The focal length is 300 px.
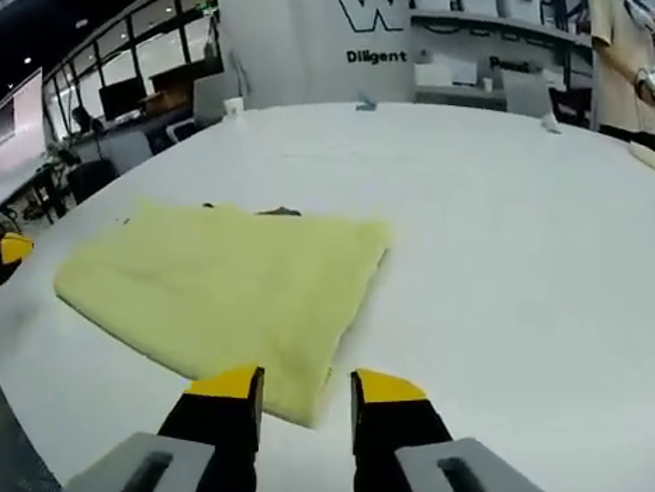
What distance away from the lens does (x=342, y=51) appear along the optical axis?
2264 mm

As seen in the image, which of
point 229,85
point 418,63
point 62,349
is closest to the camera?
point 62,349

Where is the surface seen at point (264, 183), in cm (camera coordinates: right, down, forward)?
(-9.8, -9.9, 45.6)

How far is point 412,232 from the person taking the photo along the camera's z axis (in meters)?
0.314

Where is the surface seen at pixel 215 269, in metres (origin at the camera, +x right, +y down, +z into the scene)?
(-0.112, 0.024, 0.286)

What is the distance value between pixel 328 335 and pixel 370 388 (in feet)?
0.398

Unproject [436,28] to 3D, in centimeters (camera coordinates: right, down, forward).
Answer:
(98.9, -182.3, 191.5)

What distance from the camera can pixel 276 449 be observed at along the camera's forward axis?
14.5cm

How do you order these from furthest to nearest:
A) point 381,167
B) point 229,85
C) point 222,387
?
point 229,85 → point 381,167 → point 222,387

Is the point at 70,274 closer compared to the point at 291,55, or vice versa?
the point at 70,274

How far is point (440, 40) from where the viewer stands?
1.964 meters

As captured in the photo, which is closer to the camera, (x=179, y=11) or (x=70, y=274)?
(x=70, y=274)

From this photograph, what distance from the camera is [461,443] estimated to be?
0.059m

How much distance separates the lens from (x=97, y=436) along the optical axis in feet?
0.437

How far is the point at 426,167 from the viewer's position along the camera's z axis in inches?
17.96

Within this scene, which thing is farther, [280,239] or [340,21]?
[340,21]

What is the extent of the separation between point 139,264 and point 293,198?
219mm

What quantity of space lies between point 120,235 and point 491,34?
9.397ft

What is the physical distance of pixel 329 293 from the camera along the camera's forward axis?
249 millimetres

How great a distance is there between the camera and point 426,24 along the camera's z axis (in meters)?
1.913

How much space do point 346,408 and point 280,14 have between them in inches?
107.96

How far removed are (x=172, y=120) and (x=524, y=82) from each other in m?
2.597

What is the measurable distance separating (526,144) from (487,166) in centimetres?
23.7
